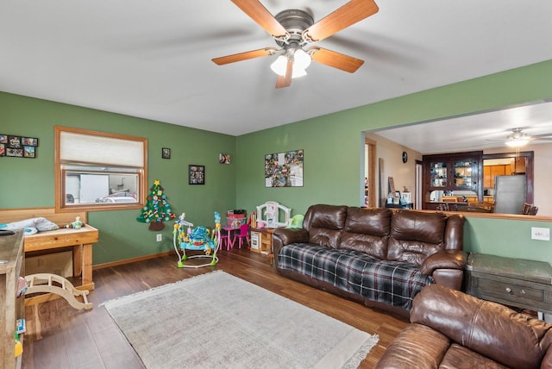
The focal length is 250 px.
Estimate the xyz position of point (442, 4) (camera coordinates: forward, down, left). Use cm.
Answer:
(162, -118, -109)

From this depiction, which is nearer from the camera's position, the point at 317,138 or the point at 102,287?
the point at 102,287

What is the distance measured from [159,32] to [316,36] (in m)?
1.23

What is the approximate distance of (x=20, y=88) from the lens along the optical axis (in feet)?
9.87

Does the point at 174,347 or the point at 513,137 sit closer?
the point at 174,347

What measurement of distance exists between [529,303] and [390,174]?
393 cm

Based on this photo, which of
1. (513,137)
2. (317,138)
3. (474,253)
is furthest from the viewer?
(513,137)

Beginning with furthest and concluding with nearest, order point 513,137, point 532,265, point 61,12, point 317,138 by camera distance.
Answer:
1. point 513,137
2. point 317,138
3. point 532,265
4. point 61,12

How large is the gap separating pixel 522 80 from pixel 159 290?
4.56m

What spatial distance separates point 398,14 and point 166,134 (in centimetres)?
411

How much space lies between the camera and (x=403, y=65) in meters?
2.46

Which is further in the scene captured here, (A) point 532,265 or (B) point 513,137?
(B) point 513,137

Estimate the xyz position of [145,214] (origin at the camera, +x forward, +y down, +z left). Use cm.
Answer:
(429, 52, 228)

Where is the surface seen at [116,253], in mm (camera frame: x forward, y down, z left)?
(3982, 1109, 2587)

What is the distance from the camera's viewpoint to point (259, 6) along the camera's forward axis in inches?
53.0

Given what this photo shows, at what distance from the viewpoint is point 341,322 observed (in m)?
2.32

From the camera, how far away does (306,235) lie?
3.74 meters

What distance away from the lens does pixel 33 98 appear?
3.31m

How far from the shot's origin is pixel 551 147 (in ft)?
19.2

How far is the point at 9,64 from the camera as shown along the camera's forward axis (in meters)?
2.42

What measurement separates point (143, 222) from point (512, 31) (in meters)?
5.10

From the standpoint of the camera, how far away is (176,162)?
474cm

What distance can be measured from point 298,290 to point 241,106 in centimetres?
270
